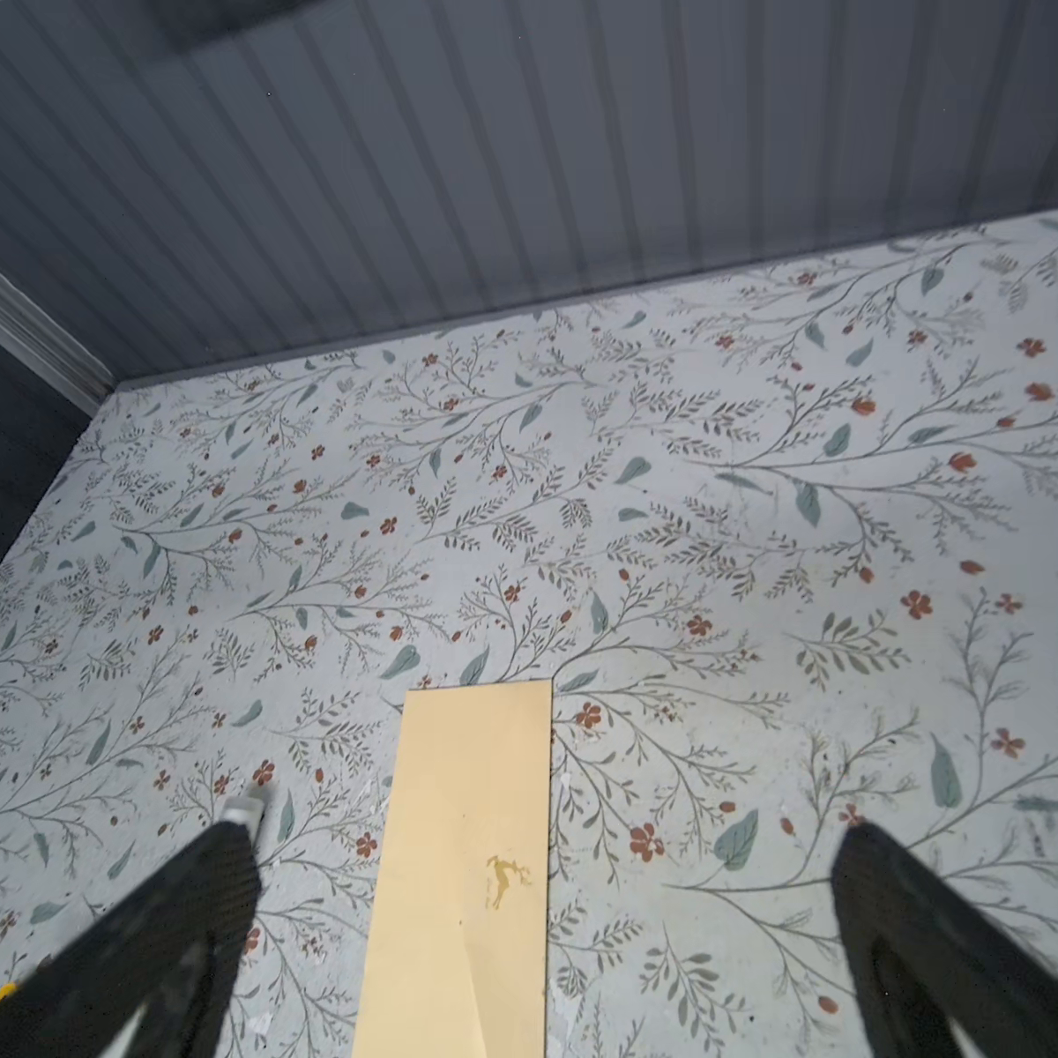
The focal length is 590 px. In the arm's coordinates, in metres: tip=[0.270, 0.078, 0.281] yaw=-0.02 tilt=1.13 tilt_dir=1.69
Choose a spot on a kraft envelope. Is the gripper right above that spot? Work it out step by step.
Kraft envelope: pixel (455, 957)
Where the gripper would land: (694, 947)
Error right in the picture: about -0.132 m
Error up in the picture: about -0.001 m
Picture right, in the arm's axes = (cos(yaw), sin(yaw)) = (cos(-0.02), sin(-0.02)) = (1.000, -0.020)
Picture up, in the arm's axes = (-sin(yaw), cos(yaw)) = (0.020, 1.000)
Move = error right * picture right + error up * picture up = -0.132 * (1.000, -0.020) + (-0.001) * (0.020, 1.000) = (-0.132, 0.002) m
Target = tip + move = (0.270, 0.078) + (-0.132, 0.002) = (0.138, 0.080) m
Length of the move = sqrt((-0.132)^2 + 0.002^2) = 0.132 m
Lined up (within 0.02 m)? 0.132 >= 0.02, so no
